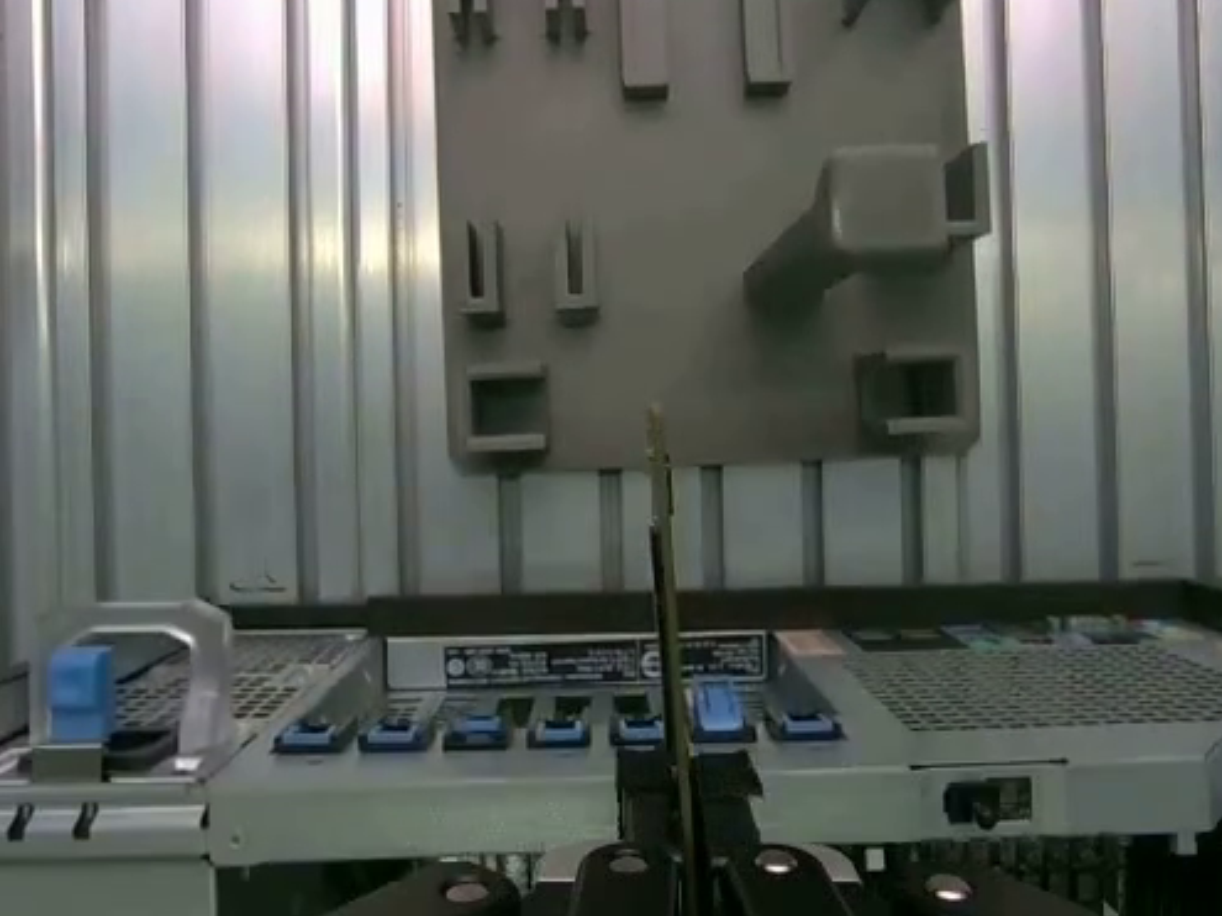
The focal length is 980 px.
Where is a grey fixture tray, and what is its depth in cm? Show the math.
Pixel: (714, 179)
Endpoints: (440, 192), (985, 167)
Apparent size = sqrt((985 - 440)**2 + (192 - 167)**2) = 546 px
Physical size ~ 20.0 cm
Depth = focal length * physical size / apparent size = 980 * 20.0 / 546 = 35.9 cm
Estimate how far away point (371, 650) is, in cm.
35.0
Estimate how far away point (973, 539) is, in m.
0.385
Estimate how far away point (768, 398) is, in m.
0.378
